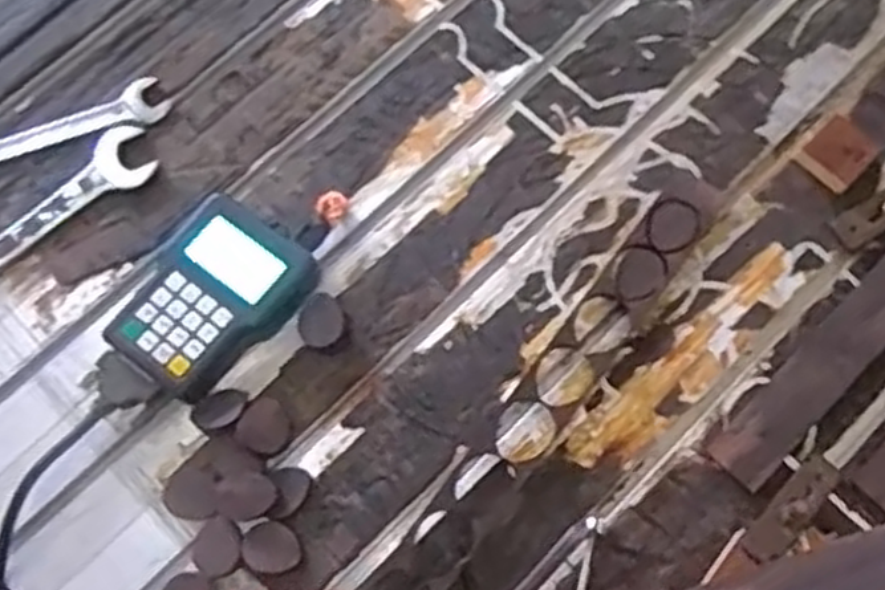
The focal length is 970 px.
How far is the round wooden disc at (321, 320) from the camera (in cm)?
75.8
